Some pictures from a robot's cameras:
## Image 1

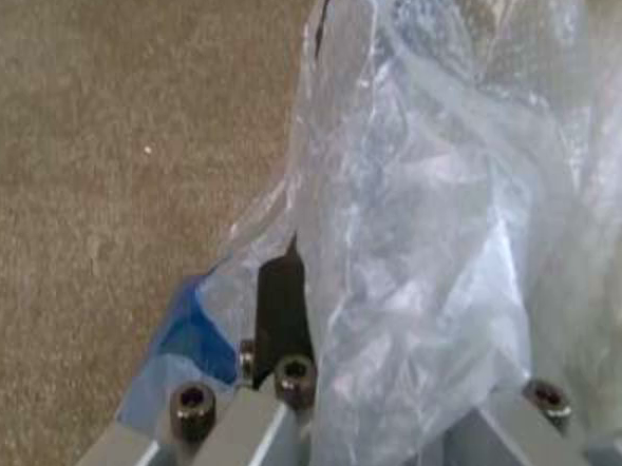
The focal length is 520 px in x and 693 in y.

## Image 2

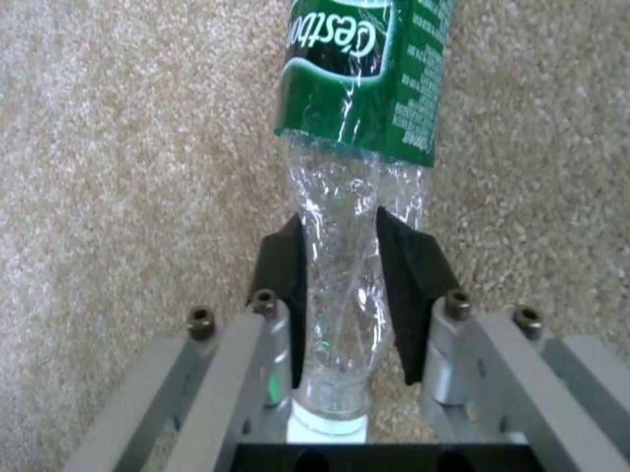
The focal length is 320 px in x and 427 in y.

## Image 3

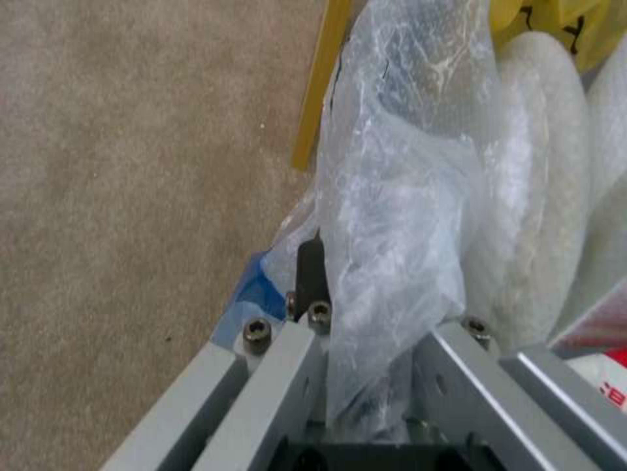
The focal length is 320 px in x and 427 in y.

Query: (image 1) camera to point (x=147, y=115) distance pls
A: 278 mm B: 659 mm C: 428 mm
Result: C
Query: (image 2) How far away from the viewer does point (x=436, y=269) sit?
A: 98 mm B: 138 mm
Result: A
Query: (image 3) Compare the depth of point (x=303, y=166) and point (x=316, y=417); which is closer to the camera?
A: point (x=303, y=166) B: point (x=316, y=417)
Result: B
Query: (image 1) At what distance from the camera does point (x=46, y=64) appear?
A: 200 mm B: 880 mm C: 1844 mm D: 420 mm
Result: D
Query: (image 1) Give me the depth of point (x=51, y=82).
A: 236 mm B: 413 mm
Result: B
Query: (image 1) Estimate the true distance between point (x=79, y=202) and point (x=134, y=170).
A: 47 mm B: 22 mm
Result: A
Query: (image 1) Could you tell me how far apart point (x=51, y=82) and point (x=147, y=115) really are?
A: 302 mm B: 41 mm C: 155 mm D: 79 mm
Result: D
